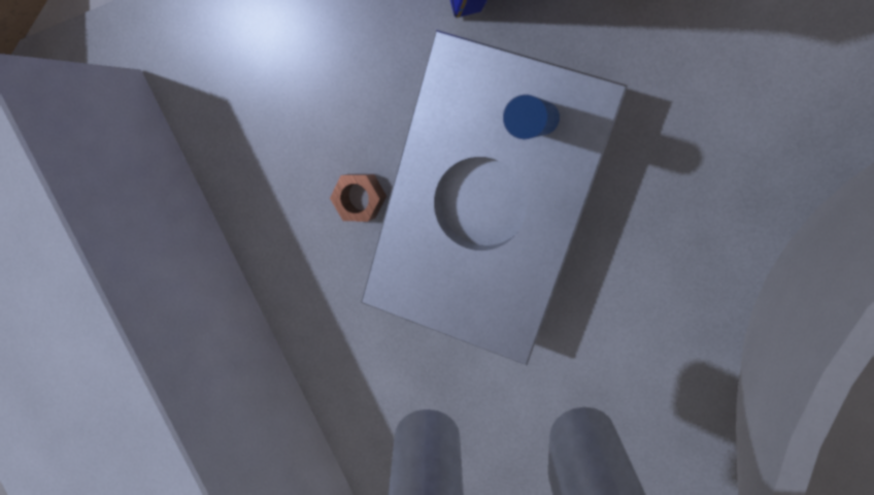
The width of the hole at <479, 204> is 23 millimetres.
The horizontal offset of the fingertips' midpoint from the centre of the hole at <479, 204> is 36 millimetres.
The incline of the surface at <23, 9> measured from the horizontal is 90°.
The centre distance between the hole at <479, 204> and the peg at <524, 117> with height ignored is 25 millimetres.
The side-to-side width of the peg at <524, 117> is 8 millimetres.
